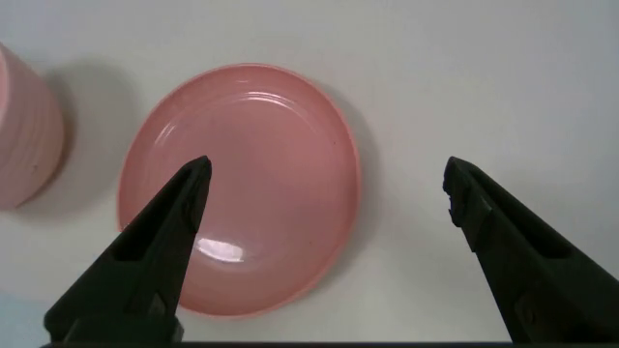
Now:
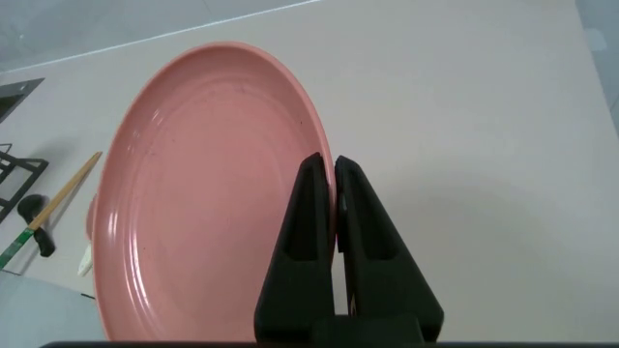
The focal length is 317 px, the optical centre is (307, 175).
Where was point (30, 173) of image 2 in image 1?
out of view
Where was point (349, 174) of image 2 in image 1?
on the gripper
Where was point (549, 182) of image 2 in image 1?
[527, 131]
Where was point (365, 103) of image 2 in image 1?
out of view
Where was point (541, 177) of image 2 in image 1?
[517, 123]
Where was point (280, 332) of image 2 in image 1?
on the gripper
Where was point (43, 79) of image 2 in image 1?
out of view
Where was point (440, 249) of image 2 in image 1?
[375, 219]
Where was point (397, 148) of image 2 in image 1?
[333, 64]
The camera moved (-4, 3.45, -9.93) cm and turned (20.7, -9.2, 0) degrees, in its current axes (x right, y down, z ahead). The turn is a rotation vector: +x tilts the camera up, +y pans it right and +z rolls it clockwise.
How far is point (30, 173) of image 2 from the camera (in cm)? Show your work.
Same point in image 1: out of view, so can't triangulate
Depth by eye ≈ 63.0 cm
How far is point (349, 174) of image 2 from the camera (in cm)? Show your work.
Same point in image 1: it moves with the camera, so can't triangulate
Depth by eye ≈ 10.7 cm
